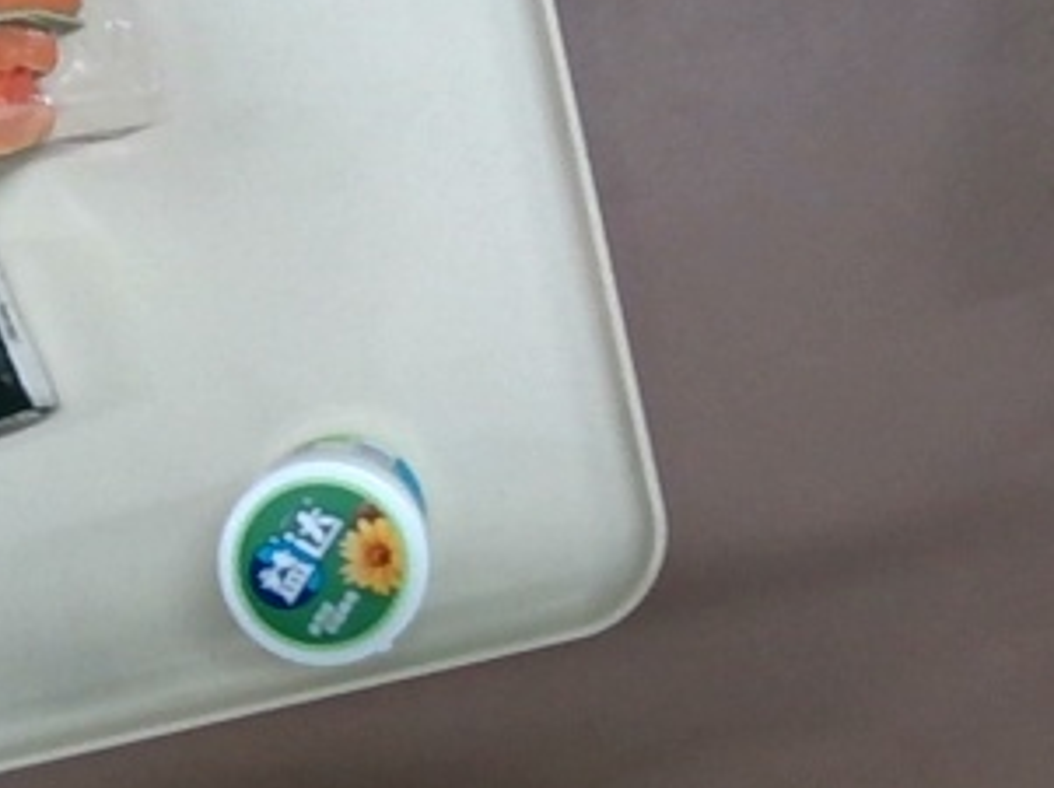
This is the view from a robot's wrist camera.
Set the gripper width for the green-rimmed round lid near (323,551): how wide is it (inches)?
2.0
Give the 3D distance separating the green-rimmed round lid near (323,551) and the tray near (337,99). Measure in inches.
6.0
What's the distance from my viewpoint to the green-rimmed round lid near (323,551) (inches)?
13.4
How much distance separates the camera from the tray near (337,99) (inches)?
16.2
